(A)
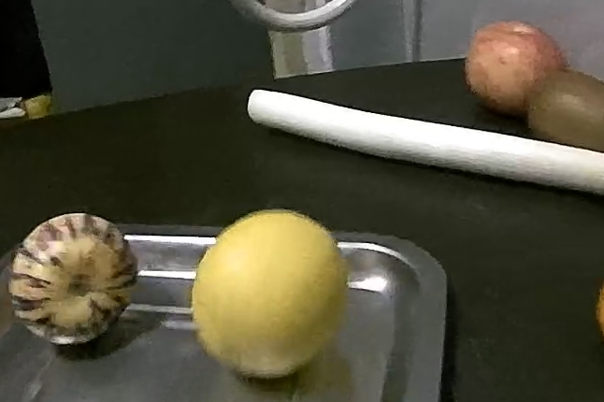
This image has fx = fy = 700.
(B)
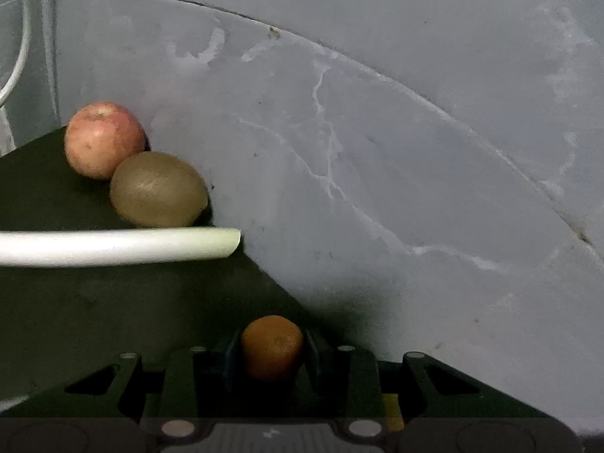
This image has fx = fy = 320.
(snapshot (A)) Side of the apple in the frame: right.
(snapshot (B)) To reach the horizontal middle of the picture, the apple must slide right.
